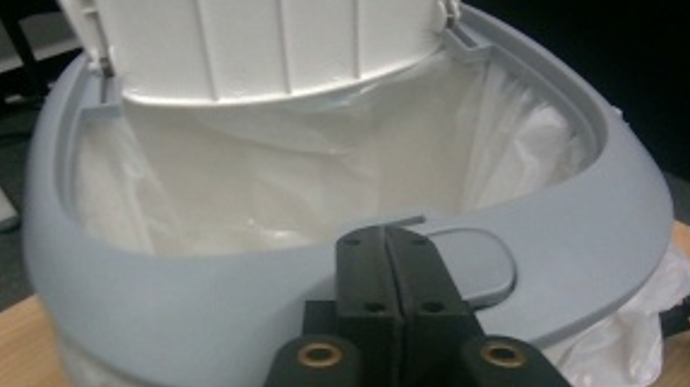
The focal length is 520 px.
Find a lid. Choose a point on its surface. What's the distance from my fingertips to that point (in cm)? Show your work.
Where the fingertips would meet: pixel (376, 290), depth: about 11.4 cm
Lid: pixel (210, 34), depth: about 21.0 cm
Ahead = object depth - fingertip depth = 21.0 - 11.4 = 9.6 cm
Right of the fingertips: about -5.9 cm
Down from the fingertips: about -9.7 cm
Distance = sqrt(ahead^2 + right^2 + down^2) = sqrt(9.6^2 + (-5.9)^2 + (-9.7)^2) = 14.9 cm
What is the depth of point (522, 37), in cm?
21.0
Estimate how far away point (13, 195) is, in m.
1.486
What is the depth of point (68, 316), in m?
0.118
